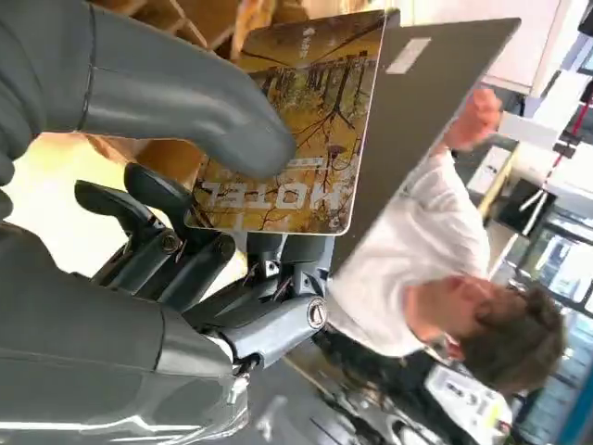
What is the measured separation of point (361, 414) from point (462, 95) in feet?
5.893

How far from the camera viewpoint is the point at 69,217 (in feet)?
1.301

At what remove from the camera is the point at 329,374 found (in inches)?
80.53

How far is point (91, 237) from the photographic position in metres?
0.429

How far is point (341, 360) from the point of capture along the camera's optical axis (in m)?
2.071

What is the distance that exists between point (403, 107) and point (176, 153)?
255 mm

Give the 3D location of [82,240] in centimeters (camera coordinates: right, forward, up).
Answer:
(-22.8, 42.2, -1.9)

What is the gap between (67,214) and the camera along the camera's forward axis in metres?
0.394

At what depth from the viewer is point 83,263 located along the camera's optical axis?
43.8 centimetres

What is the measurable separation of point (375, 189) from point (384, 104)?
0.131 meters

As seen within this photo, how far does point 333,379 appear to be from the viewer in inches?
79.55

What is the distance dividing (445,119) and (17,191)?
403mm

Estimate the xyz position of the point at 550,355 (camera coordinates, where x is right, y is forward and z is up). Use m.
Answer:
(0.482, 0.760, -0.252)

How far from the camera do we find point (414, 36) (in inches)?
20.33

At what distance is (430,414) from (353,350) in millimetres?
454

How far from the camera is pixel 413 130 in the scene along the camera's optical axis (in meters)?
0.412

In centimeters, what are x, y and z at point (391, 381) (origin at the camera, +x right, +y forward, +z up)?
(46.3, 195.6, -77.7)
